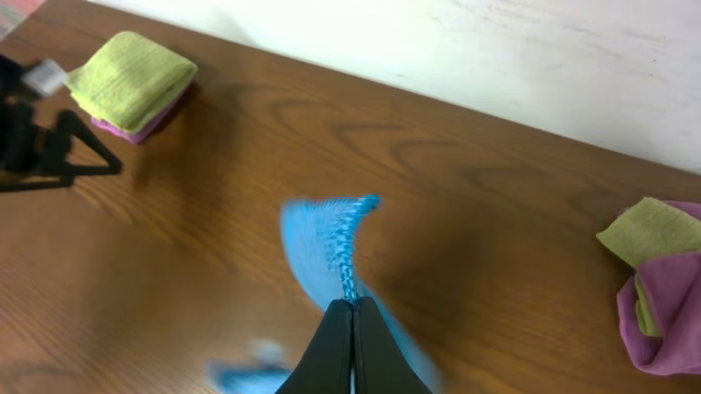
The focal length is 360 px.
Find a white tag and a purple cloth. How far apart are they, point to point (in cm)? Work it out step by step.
White tag: pixel (45, 78), depth: about 36.1 cm
Purple cloth: pixel (665, 356), depth: about 34.8 cm
Offset across the image: about 68.3 cm
Depth offset = 36.1 - 34.8 = 1.3 cm
Distance = sqrt(offset across the image^2 + depth offset^2) = sqrt(68.3^2 + 1.3^2) = 68.3 cm
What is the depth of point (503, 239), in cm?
44.0
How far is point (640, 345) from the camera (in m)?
0.370
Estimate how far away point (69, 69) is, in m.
0.643
